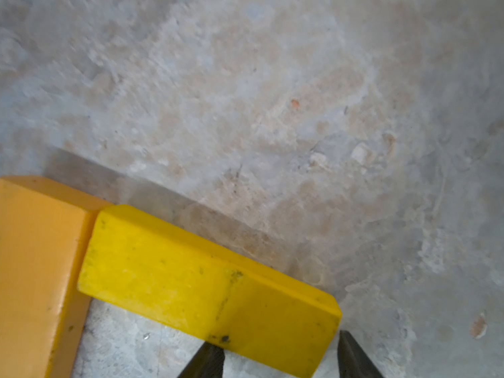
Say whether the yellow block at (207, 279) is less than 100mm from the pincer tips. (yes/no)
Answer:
yes
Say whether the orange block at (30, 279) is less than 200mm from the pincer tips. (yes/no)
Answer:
yes
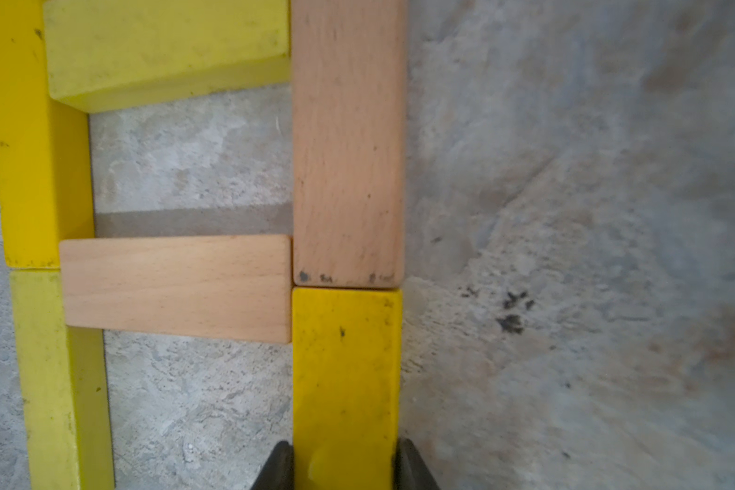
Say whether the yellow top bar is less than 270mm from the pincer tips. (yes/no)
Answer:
yes
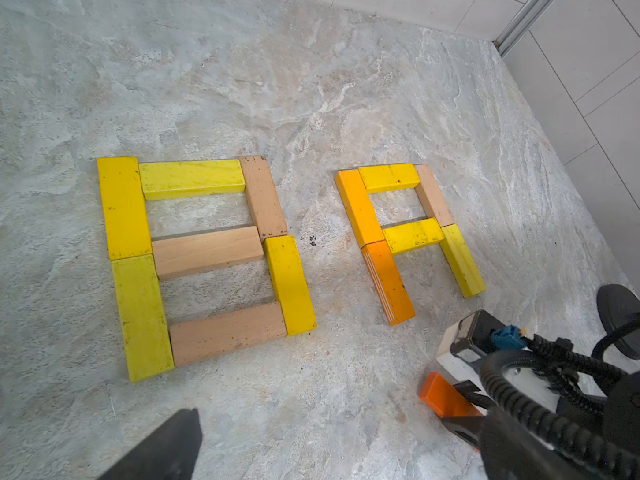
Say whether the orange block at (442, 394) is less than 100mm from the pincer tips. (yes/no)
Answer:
no
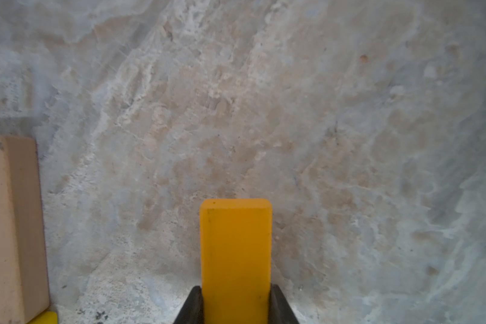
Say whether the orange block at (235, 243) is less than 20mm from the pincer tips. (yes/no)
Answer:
no
